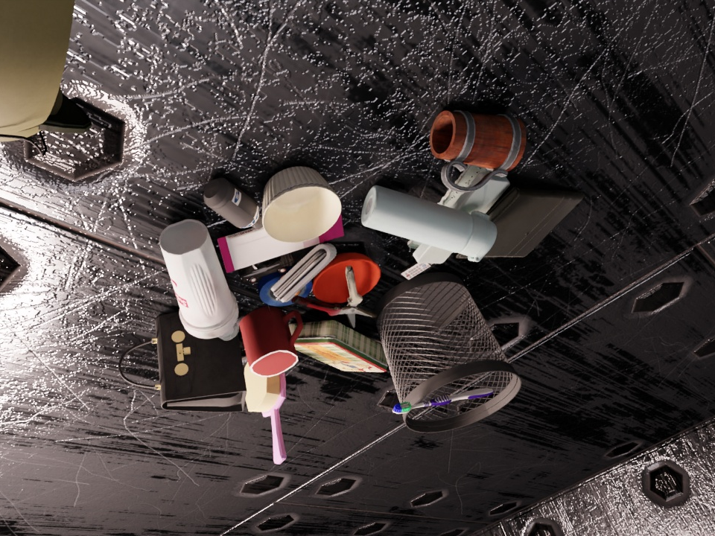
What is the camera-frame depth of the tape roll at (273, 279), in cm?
118.2
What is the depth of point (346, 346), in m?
1.298
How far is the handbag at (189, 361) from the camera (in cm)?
113.9
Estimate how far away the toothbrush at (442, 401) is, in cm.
115.8
